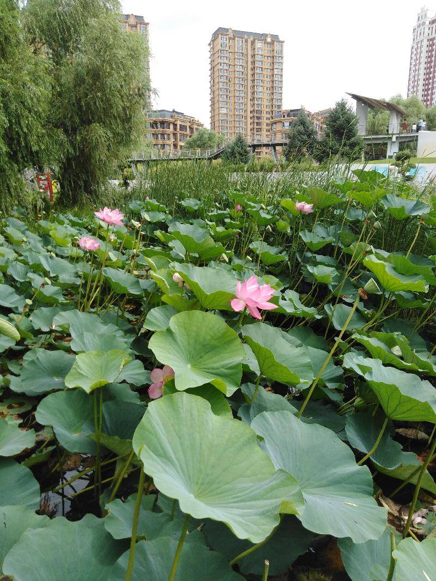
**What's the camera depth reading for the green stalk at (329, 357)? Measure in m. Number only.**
1.74

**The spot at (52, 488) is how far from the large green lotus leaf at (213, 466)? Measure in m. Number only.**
0.72

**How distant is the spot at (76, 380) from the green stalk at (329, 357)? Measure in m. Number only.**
0.93

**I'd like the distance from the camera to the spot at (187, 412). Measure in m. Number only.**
1.49

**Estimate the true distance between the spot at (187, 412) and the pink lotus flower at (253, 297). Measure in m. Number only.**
0.49

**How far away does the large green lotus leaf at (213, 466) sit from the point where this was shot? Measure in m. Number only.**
1.45

